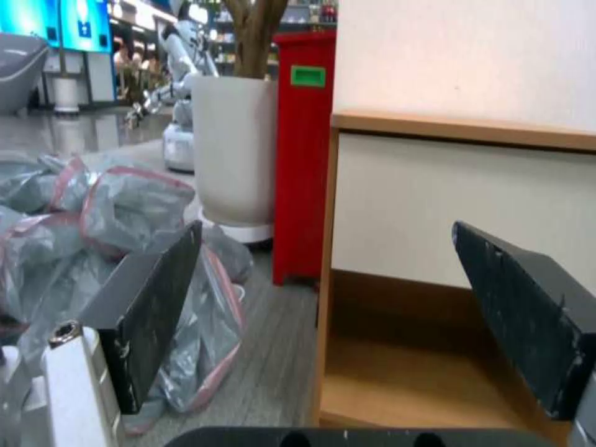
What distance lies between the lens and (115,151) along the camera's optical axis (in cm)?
283.2

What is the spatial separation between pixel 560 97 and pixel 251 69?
89.8 centimetres

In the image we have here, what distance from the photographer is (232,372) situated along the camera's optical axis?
684 millimetres

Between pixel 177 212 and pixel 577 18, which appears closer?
pixel 577 18

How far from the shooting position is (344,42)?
0.692m

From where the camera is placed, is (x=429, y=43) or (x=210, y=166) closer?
(x=429, y=43)

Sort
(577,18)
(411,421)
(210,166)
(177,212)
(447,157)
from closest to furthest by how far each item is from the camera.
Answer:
1. (447,157)
2. (411,421)
3. (577,18)
4. (177,212)
5. (210,166)

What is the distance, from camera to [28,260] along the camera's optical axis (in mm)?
595

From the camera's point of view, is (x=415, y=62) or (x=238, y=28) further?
(x=238, y=28)

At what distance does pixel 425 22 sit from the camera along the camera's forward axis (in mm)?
649

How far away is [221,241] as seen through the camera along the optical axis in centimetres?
89.8

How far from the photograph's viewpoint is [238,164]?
1.049 m

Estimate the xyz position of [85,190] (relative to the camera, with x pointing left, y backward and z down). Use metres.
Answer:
(0.553, -0.778, -0.065)

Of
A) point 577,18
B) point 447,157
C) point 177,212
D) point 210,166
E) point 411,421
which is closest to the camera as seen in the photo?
point 447,157

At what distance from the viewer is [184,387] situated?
1.844 feet

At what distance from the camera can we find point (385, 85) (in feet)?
2.277

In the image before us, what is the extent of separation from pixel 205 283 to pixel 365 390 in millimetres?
375

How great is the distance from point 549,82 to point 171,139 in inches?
86.54

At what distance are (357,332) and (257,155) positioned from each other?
58.2cm

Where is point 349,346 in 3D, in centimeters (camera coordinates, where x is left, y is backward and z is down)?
(-10.7, -65.2, 19.7)

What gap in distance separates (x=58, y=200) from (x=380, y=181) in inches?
32.57

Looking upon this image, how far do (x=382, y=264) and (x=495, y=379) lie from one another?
0.373 m

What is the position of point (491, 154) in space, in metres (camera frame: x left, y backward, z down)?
(-0.233, -0.369, -0.063)
